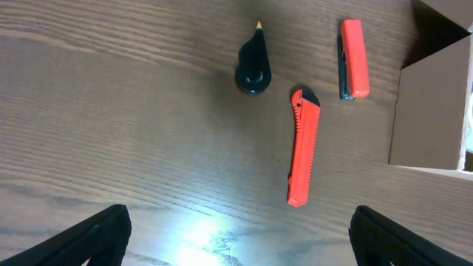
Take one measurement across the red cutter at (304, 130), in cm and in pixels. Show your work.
Actual span ≈ 14.8 cm
Edge pixels: (302, 205), (306, 89)
Apparent span = √((306 - 302)² + (205 - 89)²) = 116 px
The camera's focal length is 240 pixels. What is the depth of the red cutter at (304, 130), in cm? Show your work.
Distance from the camera = focal length × actual span / apparent span = 240 × 14.8 / 116 = 30.6 cm
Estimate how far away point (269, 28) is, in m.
0.33
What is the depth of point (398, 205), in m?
0.32
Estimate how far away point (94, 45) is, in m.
0.32
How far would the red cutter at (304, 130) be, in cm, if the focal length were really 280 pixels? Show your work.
Distance from the camera = focal length × actual span / apparent span = 280 × 14.8 / 116 = 35.7 cm
